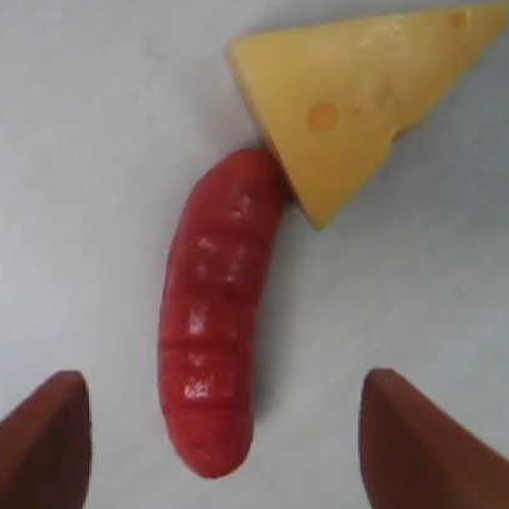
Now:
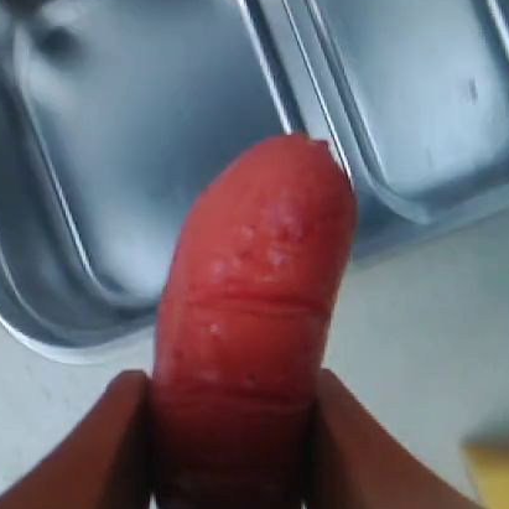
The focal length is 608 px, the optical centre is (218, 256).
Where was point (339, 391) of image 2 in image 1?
on the gripper
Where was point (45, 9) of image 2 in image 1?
out of view
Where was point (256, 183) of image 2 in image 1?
moved
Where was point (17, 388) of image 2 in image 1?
out of view
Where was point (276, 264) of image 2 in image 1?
moved
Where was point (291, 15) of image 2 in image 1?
out of view
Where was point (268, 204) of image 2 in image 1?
moved
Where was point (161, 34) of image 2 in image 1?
out of view
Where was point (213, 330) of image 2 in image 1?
moved
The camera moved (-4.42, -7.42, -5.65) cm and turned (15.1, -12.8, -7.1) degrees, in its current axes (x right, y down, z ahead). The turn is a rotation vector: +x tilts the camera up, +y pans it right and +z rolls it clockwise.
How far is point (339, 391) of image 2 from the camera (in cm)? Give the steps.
Match in image 1: it moves with the camera, so can't triangulate
Depth by eye ~ 10.4 cm
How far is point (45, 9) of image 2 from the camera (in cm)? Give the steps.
Match in image 1: out of view, so can't triangulate
Depth by eye ~ 26.2 cm
